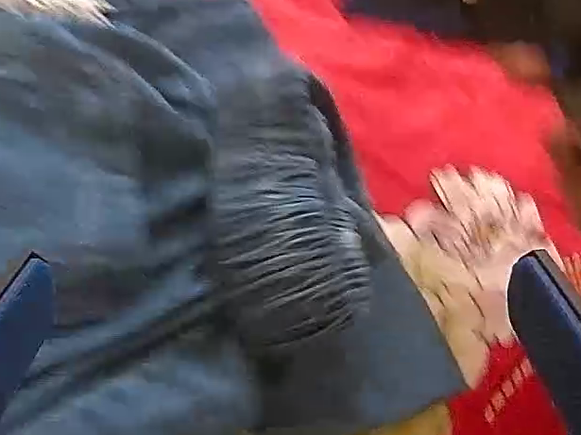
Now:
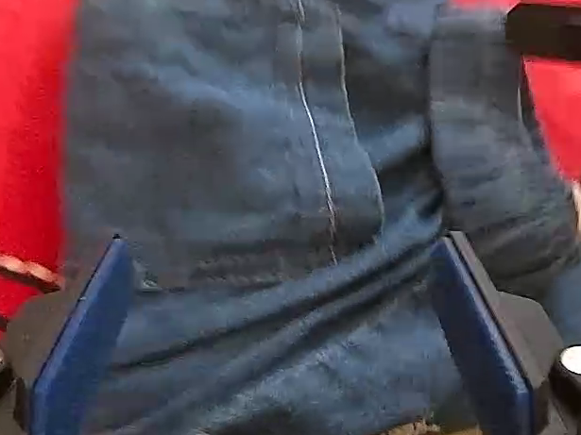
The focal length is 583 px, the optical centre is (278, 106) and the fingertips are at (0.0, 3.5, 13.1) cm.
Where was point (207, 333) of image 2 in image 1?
[32, 372]
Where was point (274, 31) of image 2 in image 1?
[79, 94]
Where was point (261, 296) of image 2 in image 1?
[63, 342]
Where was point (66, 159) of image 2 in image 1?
out of view
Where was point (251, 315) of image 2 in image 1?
[52, 359]
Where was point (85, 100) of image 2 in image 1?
out of view
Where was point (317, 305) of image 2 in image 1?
[95, 353]
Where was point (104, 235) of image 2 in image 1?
out of view
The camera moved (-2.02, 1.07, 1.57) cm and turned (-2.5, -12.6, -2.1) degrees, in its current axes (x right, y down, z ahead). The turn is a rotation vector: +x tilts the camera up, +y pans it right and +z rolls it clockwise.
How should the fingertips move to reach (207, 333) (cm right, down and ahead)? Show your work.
Match in image 1: (32, 372)
Lens distortion: too large to triangulate
Depth by eye: about 12.6 cm
Right of the camera: about -1.6 cm
Down from the camera: about 5.2 cm
From the fingertips = (right, down, depth) - fingertips = (-1.6, 5.2, 12.6) - (0.0, 3.5, 13.1) = (-1.6, 1.7, -0.5) cm
Between the fingers? maybe
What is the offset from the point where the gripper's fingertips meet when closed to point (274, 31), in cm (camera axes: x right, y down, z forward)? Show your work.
Match in image 1: (79, 94)
Lens distortion: too large to triangulate
Depth by eye: about 18.2 cm
Right of the camera = (x - centre x) * depth / focal length = (274 - 278) * 18.2 / 583 = -0.1 cm
Down from the camera = (y - centre y) * depth / focal length = (31 - 106) * 18.2 / 583 = -2.3 cm
From the fingertips = (right, down, depth) - fingertips = (-0.1, -2.3, 18.2) - (0.0, 3.5, 13.1) = (-0.1, -5.8, 5.1) cm
Between the fingers? no
